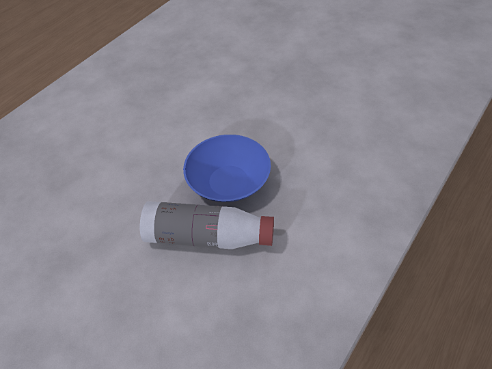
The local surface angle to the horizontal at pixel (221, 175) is 0°.
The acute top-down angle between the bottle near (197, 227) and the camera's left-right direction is 7°.
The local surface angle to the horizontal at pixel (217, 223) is 22°.
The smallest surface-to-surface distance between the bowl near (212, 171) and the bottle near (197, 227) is 0.8 cm.
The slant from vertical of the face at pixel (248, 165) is 51°.
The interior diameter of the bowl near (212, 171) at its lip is 9.5 cm.
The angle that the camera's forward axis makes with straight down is 38°.
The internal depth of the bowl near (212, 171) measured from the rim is 2.7 cm.
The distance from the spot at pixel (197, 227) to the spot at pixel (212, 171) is 11.0 cm.
